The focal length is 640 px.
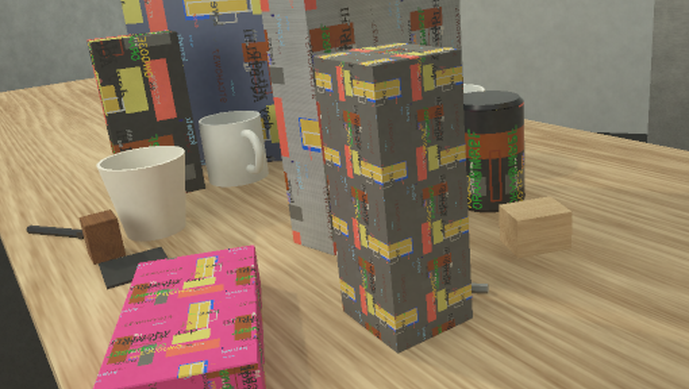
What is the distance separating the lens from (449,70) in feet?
1.266

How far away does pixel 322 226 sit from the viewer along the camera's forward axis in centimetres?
57.3

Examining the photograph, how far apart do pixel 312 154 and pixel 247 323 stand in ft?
0.603

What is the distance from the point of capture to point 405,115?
1.239 ft

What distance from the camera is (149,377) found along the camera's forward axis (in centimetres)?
37.0

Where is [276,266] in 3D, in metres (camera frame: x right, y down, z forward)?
(-0.059, 0.063, 0.568)

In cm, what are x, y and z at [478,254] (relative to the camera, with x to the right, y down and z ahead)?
(11.6, 5.2, 54.5)

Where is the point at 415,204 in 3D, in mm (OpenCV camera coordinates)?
(45, 6, 398)

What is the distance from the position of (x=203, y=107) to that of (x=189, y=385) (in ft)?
1.798

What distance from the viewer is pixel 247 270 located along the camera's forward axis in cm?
48.3

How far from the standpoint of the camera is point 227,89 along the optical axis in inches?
33.34

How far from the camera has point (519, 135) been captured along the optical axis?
0.608 meters

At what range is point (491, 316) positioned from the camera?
1.481ft

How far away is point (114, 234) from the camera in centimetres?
61.6
